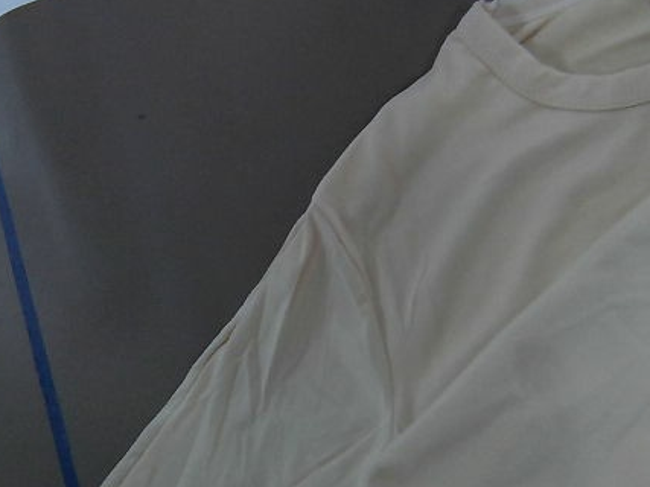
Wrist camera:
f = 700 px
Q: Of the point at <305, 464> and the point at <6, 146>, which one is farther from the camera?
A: The point at <6, 146>
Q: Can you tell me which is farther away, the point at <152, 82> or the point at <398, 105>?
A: The point at <152, 82>
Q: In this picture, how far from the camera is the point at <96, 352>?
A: 17 in
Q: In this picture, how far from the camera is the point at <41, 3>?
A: 19 in
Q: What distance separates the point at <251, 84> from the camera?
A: 16 in
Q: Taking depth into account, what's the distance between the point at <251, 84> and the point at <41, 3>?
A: 7 in
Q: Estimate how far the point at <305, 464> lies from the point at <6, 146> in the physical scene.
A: 12 in
